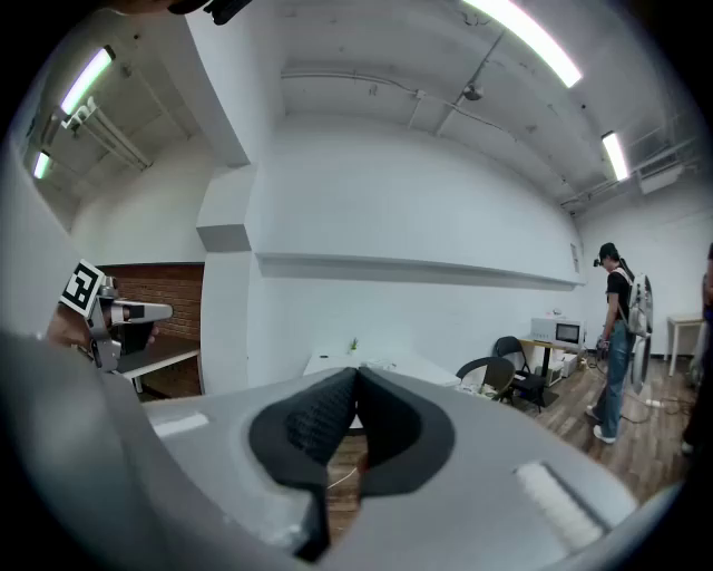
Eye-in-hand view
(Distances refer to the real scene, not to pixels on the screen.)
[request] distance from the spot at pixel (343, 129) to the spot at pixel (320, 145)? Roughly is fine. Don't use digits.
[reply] one foot
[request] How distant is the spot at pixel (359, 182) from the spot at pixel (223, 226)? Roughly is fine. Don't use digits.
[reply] four feet
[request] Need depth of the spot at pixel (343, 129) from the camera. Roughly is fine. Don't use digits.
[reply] four feet
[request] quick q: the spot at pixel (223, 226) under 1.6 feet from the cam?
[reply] no
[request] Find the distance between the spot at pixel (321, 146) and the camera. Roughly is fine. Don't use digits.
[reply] four feet
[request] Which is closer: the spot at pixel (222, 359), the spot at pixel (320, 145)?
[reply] the spot at pixel (222, 359)
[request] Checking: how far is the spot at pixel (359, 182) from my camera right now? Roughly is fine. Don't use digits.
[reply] four feet
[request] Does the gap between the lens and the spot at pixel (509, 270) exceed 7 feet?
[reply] no
